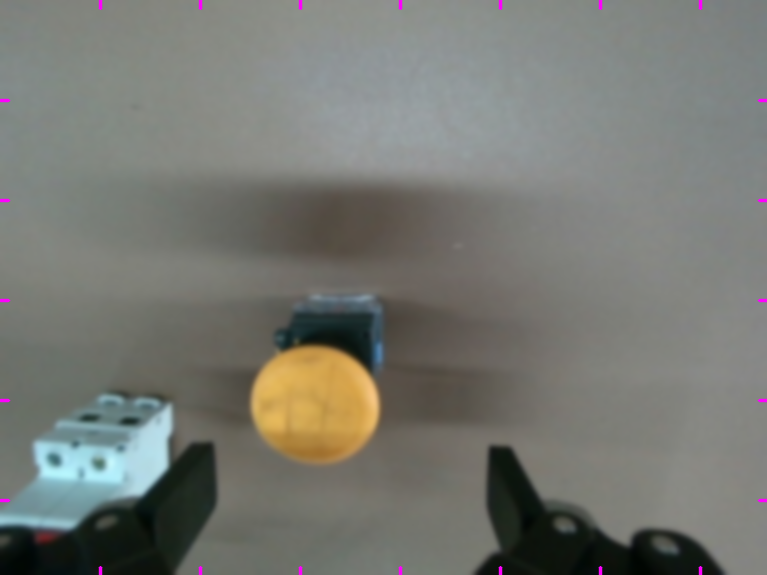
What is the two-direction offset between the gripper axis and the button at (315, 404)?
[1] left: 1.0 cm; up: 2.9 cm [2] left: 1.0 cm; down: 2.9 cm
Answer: [1]
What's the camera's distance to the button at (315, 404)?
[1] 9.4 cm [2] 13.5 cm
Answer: [2]
